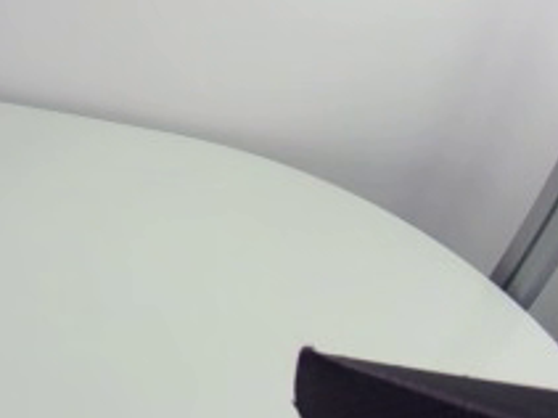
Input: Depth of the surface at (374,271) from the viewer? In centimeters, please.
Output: 65 cm
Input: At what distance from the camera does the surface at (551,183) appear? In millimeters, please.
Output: 701 mm
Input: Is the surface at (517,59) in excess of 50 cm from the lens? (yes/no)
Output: yes
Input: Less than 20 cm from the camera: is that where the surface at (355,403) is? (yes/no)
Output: yes
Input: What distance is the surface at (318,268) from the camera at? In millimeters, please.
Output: 620 mm
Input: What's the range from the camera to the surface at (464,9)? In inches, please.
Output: 30 in
